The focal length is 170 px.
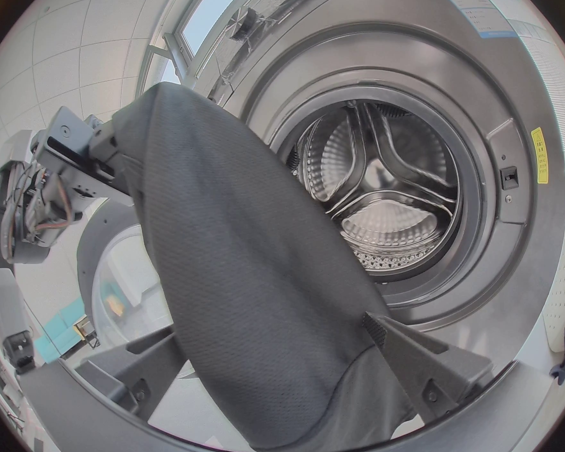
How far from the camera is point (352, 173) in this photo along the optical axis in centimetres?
44.6

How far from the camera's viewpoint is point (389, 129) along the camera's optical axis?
341 millimetres

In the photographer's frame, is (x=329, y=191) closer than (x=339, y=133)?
No

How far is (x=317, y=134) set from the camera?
49.3cm

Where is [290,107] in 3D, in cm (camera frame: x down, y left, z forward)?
(-15.9, -1.0, 19.5)

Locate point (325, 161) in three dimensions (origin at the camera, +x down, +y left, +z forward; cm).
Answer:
(-20.8, -13.8, 50.8)

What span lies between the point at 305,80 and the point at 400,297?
0.328 meters

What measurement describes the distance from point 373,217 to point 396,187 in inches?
4.47

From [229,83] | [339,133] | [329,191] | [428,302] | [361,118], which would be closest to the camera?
[428,302]

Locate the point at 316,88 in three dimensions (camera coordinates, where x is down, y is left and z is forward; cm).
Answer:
(-16.5, -4.1, 16.3)

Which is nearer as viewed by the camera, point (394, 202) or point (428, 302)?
point (428, 302)

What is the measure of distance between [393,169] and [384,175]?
3.2cm

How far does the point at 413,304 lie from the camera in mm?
194

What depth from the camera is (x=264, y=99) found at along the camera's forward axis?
0.683ft

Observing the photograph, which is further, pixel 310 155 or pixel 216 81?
pixel 310 155

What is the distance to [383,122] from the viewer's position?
0.340 m

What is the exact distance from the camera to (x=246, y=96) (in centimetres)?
21.4

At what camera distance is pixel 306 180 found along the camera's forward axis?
1.863ft

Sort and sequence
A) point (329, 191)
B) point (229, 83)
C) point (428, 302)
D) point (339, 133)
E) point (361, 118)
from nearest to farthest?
point (428, 302) → point (229, 83) → point (361, 118) → point (339, 133) → point (329, 191)

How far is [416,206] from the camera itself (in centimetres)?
38.1

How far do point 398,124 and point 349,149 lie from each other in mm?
150

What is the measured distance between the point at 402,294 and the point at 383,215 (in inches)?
11.98

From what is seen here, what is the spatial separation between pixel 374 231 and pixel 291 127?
1.342ft
